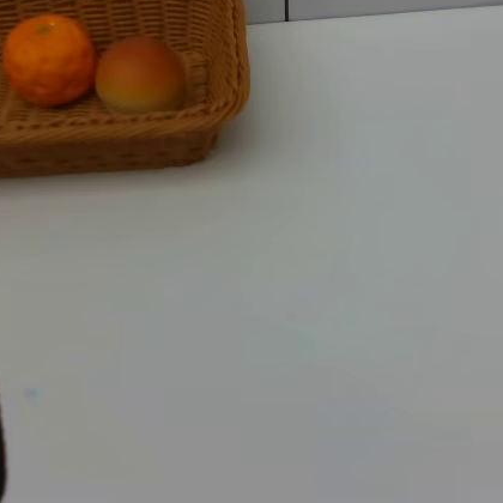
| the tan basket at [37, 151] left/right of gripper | left |
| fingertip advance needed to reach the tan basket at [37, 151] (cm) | 39.6 |
